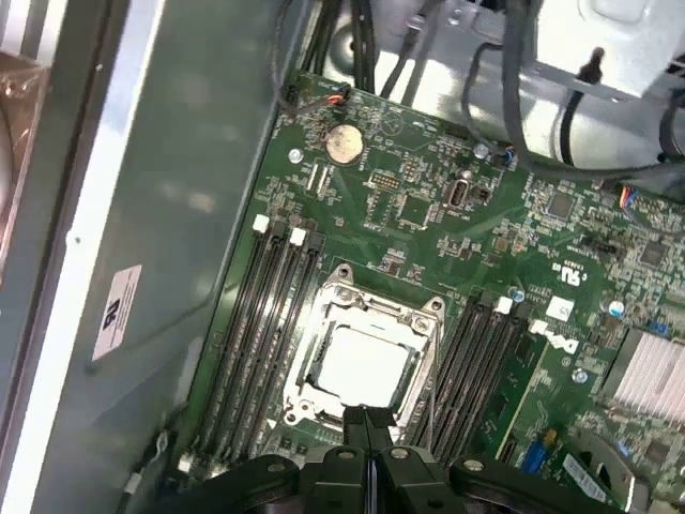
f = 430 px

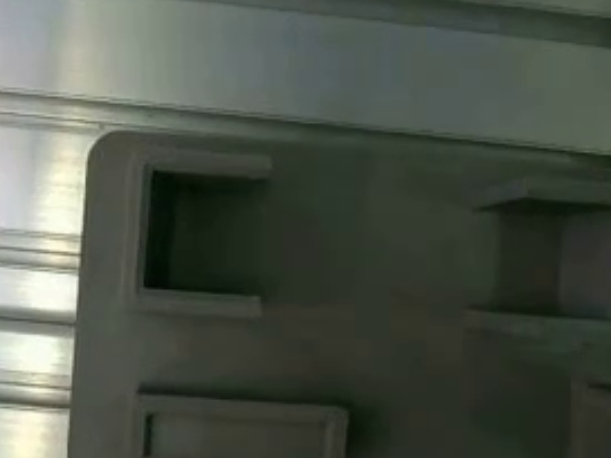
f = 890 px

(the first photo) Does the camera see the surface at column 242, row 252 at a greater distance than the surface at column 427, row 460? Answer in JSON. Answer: {"estimate": true}
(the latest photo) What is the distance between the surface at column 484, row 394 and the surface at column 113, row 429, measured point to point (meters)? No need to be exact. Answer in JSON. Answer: {"estimate_m": 0.10}
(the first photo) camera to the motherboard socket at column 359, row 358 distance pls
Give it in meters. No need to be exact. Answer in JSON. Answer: {"estimate_m": 0.24}
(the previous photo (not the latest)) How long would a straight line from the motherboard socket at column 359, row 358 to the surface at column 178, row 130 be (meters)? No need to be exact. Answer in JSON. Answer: {"estimate_m": 0.16}
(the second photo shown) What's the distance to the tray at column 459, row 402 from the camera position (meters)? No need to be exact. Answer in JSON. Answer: {"estimate_m": 0.25}
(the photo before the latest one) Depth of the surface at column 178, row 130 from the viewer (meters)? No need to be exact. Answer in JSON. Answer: {"estimate_m": 0.14}
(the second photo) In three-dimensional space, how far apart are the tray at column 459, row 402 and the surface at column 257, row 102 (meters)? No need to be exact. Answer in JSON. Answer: {"estimate_m": 0.10}
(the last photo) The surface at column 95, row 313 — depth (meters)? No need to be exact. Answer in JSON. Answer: {"estimate_m": 0.24}
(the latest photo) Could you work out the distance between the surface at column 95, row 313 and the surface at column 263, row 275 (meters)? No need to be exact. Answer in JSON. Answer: {"estimate_m": 0.05}
